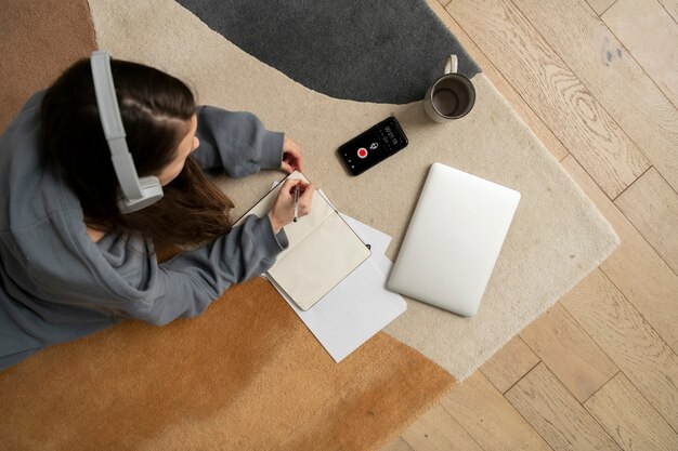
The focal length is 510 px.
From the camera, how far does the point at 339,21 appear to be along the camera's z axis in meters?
0.97

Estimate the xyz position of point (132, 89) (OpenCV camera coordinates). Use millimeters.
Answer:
(-228, -151, 560)

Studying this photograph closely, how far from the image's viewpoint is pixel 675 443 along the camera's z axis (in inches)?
39.8

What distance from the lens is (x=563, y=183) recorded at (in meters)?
0.97

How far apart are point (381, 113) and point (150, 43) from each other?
0.45 meters

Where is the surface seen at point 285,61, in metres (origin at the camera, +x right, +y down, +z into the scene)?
(-0.10, -0.31, 0.96)

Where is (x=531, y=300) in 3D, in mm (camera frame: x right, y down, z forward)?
(368, 143, 970)

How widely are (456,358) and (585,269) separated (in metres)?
0.30

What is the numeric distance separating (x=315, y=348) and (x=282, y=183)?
12.4 inches

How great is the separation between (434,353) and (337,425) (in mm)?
230

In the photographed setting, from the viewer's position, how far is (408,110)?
0.96 meters

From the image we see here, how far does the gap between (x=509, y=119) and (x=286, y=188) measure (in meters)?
0.45

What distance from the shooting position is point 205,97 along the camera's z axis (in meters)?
0.95

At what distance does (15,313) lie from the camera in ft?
2.60

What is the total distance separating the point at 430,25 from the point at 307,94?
0.89ft

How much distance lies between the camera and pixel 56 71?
941 millimetres

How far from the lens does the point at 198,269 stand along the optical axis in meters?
0.87

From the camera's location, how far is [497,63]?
0.99m
